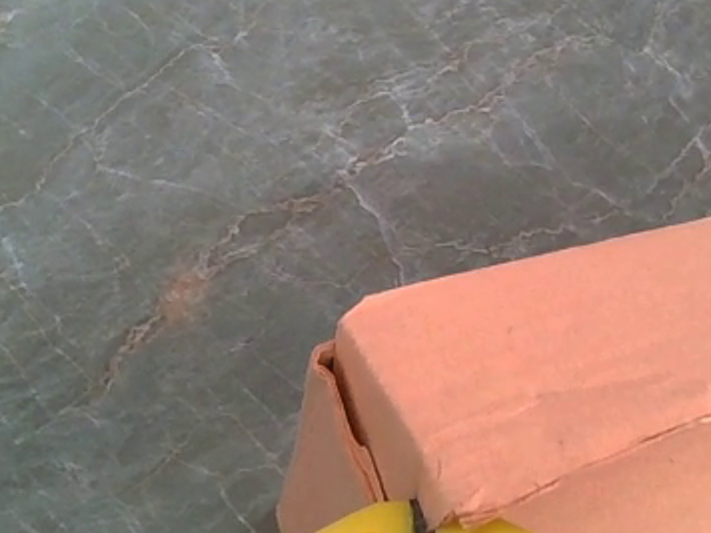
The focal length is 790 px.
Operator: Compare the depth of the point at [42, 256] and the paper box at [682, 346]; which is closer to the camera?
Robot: the paper box at [682, 346]
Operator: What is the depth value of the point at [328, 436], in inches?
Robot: 4.8 in
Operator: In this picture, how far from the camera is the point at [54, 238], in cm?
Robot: 21.3 cm
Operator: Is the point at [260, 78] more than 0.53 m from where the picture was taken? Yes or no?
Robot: no
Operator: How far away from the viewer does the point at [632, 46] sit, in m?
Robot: 0.302 m
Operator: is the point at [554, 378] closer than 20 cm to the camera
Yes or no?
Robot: yes
